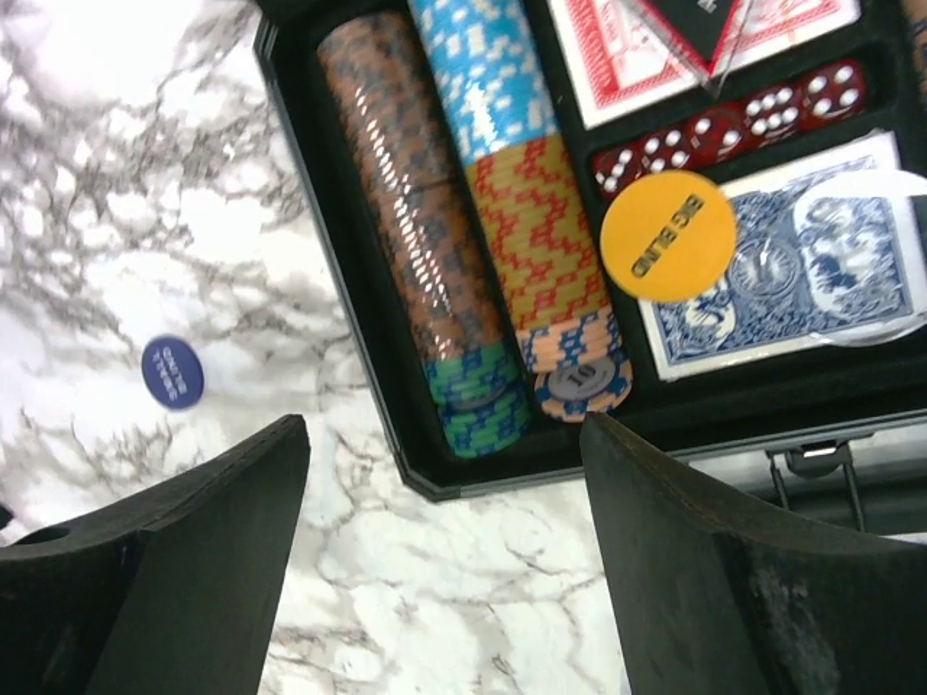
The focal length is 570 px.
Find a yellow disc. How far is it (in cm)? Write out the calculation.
Pixel: (671, 225)
Edges: (603, 228), (735, 243)
Size in pixels = sqrt((735 - 603)^2 + (243 - 228)^2) = 133 px
True size ≈ 4.7 cm
Distance from the camera = focal length * true size / size in pixels = 570 * 4.7 / 133 = 20.1 cm
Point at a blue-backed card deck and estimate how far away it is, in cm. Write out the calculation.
Pixel: (832, 267)
Edges: (753, 175), (803, 349)
Size in pixels = sqrt((803 - 753)^2 + (349 - 175)^2) = 181 px
True size ≈ 6.4 cm
Distance from the camera = focal length * true size / size in pixels = 570 * 6.4 / 181 = 20.2 cm
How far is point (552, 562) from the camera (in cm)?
28.9
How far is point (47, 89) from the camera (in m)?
0.34
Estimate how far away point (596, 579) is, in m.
0.28
